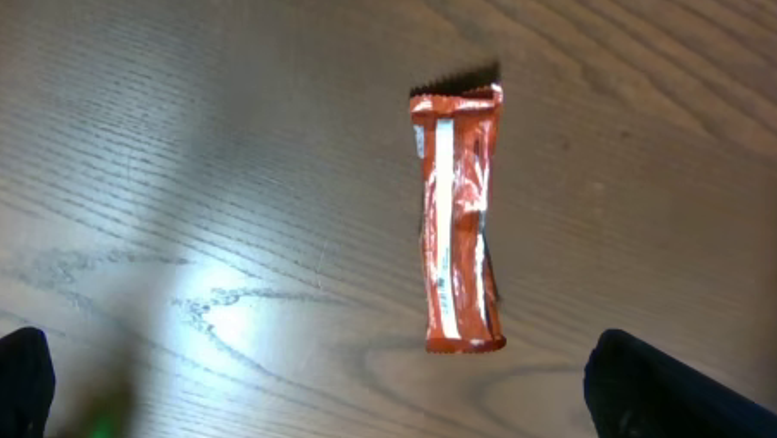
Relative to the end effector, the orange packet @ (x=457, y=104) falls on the right.
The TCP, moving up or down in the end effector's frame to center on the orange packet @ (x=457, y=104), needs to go 3.6cm down.
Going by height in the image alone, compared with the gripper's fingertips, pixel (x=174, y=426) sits lower.
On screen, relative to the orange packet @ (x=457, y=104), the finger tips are lower.
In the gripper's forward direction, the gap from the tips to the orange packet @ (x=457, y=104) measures 22.6cm.
